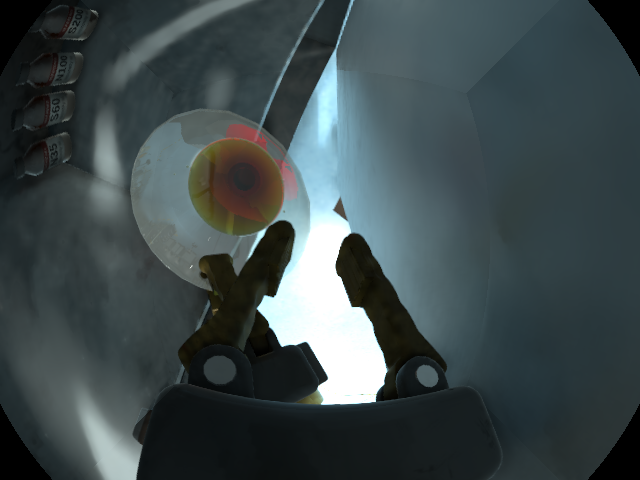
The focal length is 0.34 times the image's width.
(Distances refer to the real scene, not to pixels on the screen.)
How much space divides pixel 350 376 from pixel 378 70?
1.825 meters

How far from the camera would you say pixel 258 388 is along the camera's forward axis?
0.091m

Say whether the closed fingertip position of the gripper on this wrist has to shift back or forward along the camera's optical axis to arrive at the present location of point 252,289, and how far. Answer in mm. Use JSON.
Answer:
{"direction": "back", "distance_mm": 54}

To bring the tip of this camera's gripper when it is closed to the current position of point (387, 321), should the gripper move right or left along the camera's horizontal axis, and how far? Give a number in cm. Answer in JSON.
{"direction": "right", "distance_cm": 3.1}

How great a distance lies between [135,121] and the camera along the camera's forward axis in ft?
0.609

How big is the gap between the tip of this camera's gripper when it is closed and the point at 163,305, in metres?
0.146

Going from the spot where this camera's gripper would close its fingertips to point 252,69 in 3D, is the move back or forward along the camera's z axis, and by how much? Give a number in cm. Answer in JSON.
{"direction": "forward", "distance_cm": 4.0}

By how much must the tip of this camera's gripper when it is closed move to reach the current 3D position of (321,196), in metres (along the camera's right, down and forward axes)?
(0.008, -0.150, 0.579)

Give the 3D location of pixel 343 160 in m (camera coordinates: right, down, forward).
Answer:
(0.050, -0.171, 0.442)

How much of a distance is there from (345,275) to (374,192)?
4.72 inches

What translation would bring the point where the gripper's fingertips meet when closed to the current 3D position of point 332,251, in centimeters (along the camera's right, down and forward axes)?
(5.1, 3.9, 69.7)

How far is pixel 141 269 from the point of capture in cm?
16.3

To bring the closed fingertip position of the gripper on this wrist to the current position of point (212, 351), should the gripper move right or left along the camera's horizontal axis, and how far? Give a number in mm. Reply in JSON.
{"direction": "left", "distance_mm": 28}

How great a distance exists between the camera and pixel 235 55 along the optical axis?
0.164 metres

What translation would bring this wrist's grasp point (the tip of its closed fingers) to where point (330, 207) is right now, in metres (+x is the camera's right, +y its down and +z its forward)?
(0.039, -0.116, 0.601)

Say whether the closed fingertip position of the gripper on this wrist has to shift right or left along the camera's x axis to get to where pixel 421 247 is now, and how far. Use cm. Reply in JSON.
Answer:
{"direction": "right", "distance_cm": 6.0}

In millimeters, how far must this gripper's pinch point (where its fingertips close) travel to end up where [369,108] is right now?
167

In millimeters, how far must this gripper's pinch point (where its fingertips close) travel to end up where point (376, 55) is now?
184

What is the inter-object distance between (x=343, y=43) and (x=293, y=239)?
16.46 inches

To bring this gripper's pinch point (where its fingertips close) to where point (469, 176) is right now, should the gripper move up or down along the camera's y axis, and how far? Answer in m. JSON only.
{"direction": "up", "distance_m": 0.029}
